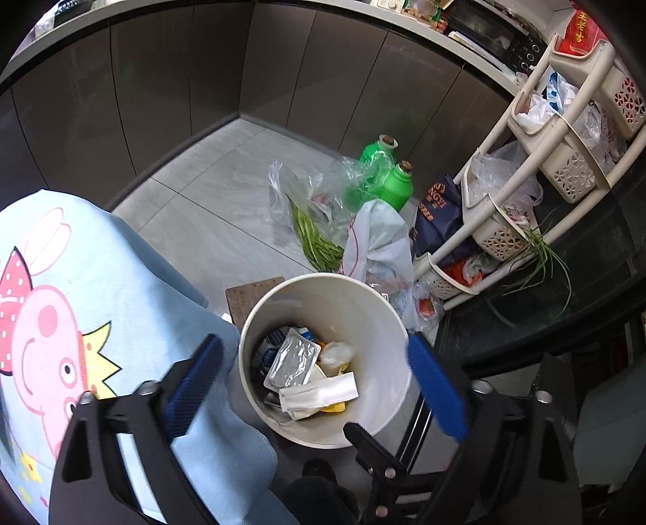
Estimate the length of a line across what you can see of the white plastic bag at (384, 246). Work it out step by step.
Real size: about 19.7 cm
Endpoints: (347, 239), (410, 252)
Size in pixels = sqrt((410 - 347)^2 + (252 - 239)^2) = 64 px
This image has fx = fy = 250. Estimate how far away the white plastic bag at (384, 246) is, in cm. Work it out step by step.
Depth = focal length * real size / size in pixels = 250 * 19.7 / 64 = 77.0 cm
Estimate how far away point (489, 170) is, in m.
0.570
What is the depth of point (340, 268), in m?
0.766
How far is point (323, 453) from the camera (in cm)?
58.4
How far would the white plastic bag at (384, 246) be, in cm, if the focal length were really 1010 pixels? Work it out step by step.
Depth = focal length * real size / size in pixels = 1010 * 19.7 / 64 = 310.9 cm
